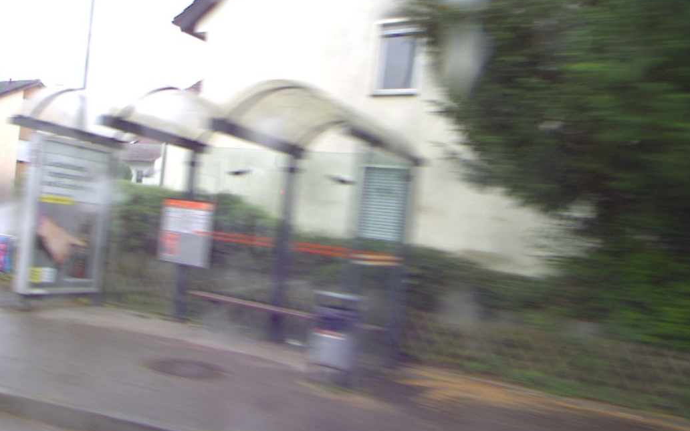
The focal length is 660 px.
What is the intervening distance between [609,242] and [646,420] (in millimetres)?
1661

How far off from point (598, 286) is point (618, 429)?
179 cm

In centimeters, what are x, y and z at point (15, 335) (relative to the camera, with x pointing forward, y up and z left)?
(650, -122, 349)

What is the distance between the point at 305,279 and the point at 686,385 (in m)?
4.14

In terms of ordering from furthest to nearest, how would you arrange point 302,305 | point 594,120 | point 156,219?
point 156,219 > point 302,305 > point 594,120

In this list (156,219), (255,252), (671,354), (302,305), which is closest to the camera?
(671,354)

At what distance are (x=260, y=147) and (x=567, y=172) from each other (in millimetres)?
3142

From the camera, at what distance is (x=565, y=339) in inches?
286

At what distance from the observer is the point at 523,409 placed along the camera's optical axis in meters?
6.32

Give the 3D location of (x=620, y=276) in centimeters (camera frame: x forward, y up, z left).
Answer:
(706, -60, -270)

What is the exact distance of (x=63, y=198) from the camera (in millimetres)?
8342

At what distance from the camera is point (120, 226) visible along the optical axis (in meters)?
9.82

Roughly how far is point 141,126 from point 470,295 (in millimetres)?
4216

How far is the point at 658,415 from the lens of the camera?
6.59 meters

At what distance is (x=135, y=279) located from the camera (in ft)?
30.7

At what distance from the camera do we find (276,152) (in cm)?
765

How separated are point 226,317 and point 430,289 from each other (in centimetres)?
277

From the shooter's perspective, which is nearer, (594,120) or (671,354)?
(594,120)

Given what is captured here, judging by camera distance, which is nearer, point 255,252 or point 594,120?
point 594,120

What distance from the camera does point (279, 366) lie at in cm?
662

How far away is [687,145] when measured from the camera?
5.35 meters

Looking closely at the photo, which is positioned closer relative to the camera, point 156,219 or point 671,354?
point 671,354

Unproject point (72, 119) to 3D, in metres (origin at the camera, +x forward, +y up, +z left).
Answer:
(8.26, 1.21, 3.55)
